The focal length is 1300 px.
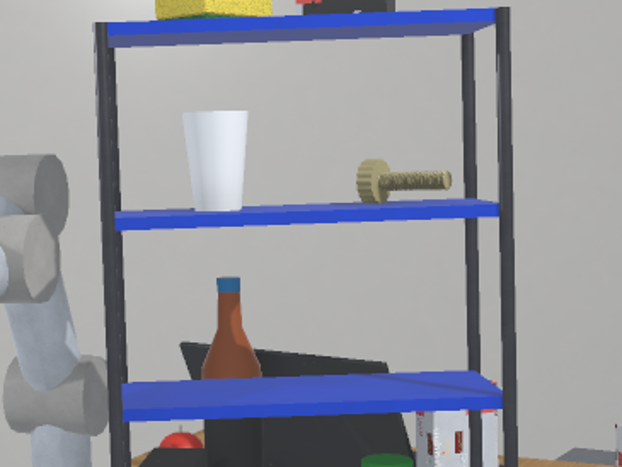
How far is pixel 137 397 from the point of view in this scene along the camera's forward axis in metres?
1.36

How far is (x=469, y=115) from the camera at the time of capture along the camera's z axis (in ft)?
4.82

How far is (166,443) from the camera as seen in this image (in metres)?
1.84

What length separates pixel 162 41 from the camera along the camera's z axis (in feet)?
4.52

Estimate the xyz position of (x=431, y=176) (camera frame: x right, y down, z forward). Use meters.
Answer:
(0.124, -0.059, 1.369)

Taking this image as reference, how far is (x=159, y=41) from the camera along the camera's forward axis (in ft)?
4.51

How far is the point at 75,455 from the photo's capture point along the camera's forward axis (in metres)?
1.65

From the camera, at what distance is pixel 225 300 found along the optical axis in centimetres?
164.9

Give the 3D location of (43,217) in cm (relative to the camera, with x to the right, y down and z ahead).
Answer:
(-30.5, -1.9, 147.0)

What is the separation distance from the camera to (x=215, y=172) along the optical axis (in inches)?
53.11

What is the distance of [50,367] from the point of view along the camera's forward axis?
1.61 meters
